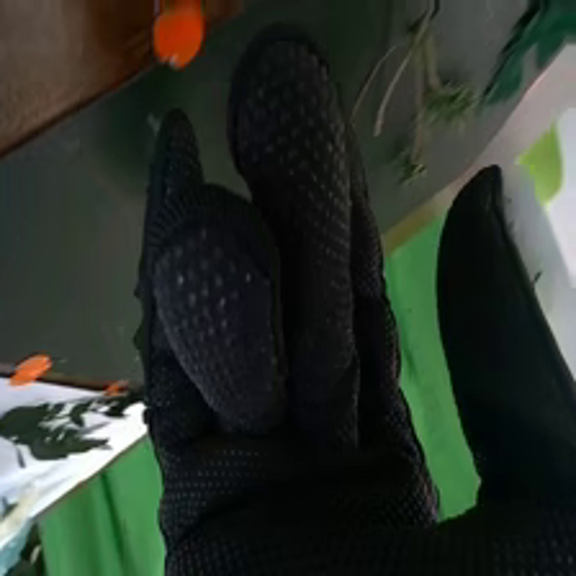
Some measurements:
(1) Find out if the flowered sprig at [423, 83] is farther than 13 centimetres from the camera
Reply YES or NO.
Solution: YES.
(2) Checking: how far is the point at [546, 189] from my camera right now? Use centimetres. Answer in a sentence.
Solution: In camera coordinates, the point at [546, 189] has a depth of 236.7 centimetres.
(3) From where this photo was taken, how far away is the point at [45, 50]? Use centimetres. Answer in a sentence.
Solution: From the viewpoint of this photo, the point at [45, 50] is 7.3 centimetres away.
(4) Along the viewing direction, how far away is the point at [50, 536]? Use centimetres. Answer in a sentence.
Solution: Along the camera's viewing axis, the point at [50, 536] is 118.0 centimetres out.
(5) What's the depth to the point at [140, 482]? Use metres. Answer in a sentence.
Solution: The estimated depth of the point at [140, 482] from the camera is 1.265 metres.
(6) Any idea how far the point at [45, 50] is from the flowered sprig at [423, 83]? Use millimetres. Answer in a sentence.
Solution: The straight-line distance between the point at [45, 50] and the flowered sprig at [423, 83] is 179 millimetres.
